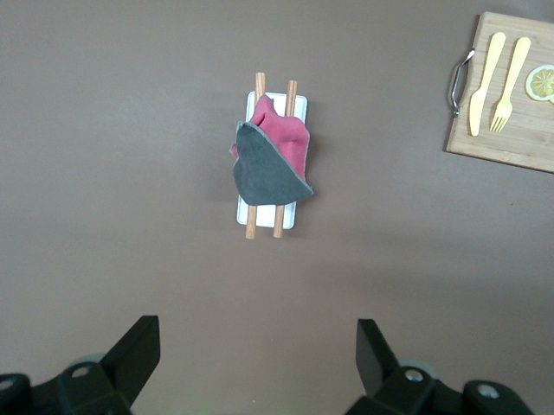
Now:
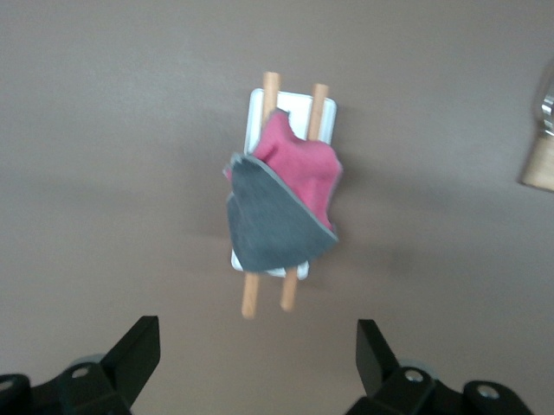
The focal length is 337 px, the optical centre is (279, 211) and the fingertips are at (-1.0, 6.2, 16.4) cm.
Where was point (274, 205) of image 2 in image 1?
[265, 155]
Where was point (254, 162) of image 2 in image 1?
[251, 126]
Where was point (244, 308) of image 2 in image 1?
[247, 232]
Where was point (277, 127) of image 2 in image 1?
[265, 104]
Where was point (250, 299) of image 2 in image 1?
[251, 224]
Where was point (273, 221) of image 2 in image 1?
[265, 167]
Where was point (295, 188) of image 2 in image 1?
[278, 146]
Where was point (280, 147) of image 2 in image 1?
[266, 115]
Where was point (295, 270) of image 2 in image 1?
[283, 208]
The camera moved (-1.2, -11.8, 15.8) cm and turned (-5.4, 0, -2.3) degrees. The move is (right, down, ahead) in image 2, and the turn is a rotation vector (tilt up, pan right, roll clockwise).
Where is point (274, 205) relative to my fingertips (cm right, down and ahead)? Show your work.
In image 1: (265, 155)
Lens distortion: small
Without the rotation = (265, 155) rotated by (5.4, 0, 2.3) degrees = (268, 121)
Parallax in y = 121 - 205 = -84 px
Pixels from centre = 121 - 211 = -90 px
Depth = (focal length · move down - pixels from centre · move ahead) / parallax = (337 · (-11.8) - (-90) · 15.8) / (-84) = (-3976.6 - (-1422)) / (-84) = -2554.6 / (-84) = 30.4 cm
Right of the camera = (x - centre x) · depth / focal length = (274 - 279) · 30.4 / 337 = -0.5 cm
Down from the camera = (y - centre y) · depth / focal length = (205 - 211) · 30.4 / 337 = -0.5 cm
From the fingertips = (right, down, depth) - fingertips = (-0.5, -0.5, 30.4) - (-1.0, 6.2, 16.4) = (0.5, -6.7, 14.0) cm
Between the fingers? no
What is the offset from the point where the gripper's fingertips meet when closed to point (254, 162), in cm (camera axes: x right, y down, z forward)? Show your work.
In image 1: (251, 126)
Lens distortion: small
Without the rotation = (251, 126) rotated by (5.4, 0, 2.3) degrees = (254, 90)
Parallax in y = 90 - 162 = -72 px
Pixels from centre = 90 - 211 = -121 px
Depth = (focal length · move down - pixels from centre · move ahead) / parallax = (337 · (-11.8) - (-121) · 15.8) / (-72) = (-3976.6 - (-1911.8)) / (-72) = -2064.8 / (-72) = 28.7 cm
Right of the camera = (x - centre x) · depth / focal length = (254 - 279) · 28.7 / 337 = -2.1 cm
Down from the camera = (y - centre y) · depth / focal length = (162 - 211) · 28.7 / 337 = -4.2 cm
From the fingertips = (right, down, depth) - fingertips = (-2.1, -4.2, 28.7) - (-1.0, 6.2, 16.4) = (-1.1, -10.4, 12.3) cm
Between the fingers? no
